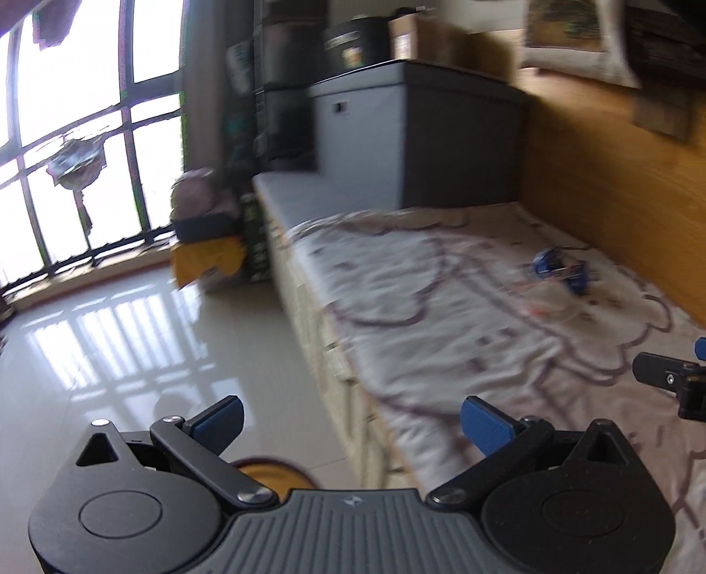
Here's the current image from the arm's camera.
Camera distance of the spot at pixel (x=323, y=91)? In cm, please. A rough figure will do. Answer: 90 centimetres.
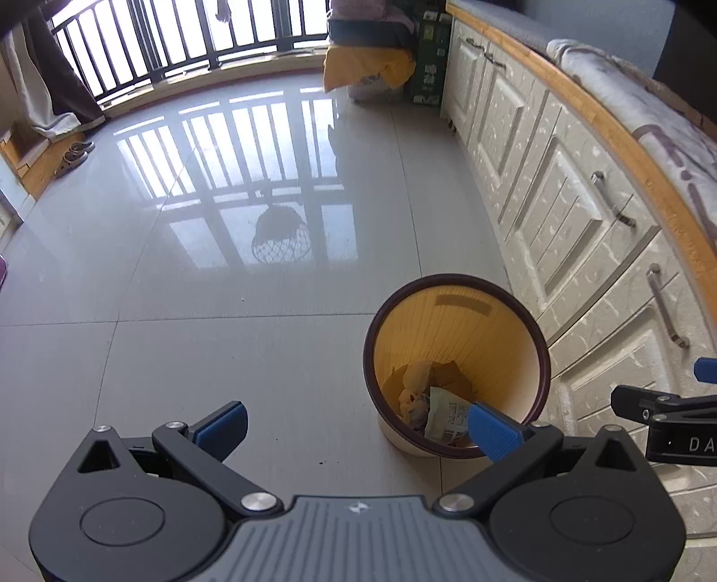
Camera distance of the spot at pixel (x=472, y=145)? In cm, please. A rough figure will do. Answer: 87 centimetres.
